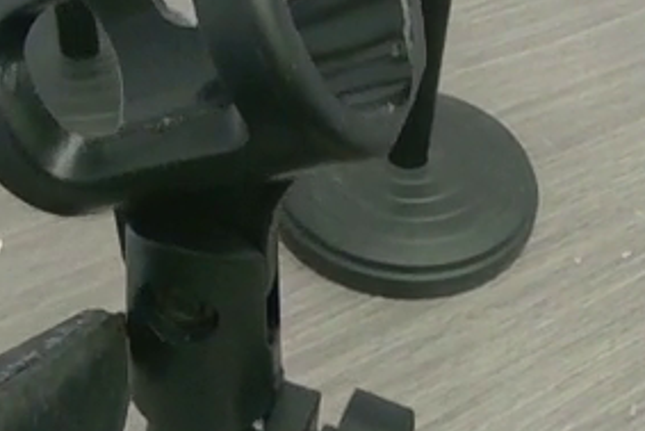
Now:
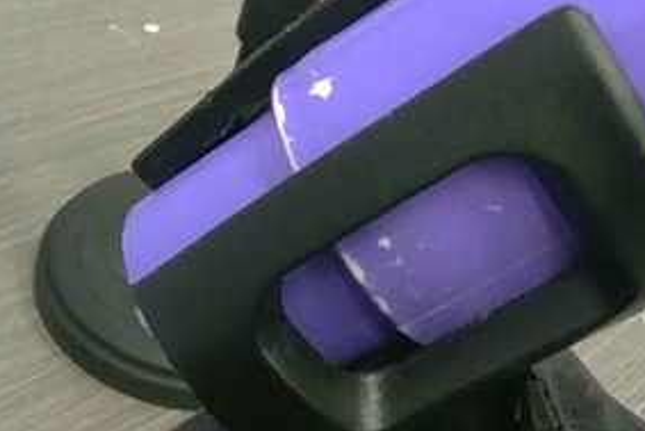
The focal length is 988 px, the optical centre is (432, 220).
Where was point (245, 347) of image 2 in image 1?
moved
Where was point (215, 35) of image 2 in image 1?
out of view
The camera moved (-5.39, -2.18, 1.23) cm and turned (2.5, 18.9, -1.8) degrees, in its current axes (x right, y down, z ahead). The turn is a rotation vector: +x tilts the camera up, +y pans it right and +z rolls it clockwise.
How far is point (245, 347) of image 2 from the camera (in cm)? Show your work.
Same point in image 1: it moved, so can't triangulate
Estimated depth ≈ 8.4 cm
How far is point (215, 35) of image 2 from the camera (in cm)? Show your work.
Same point in image 1: out of view, so can't triangulate
Estimated depth ≈ 50.8 cm
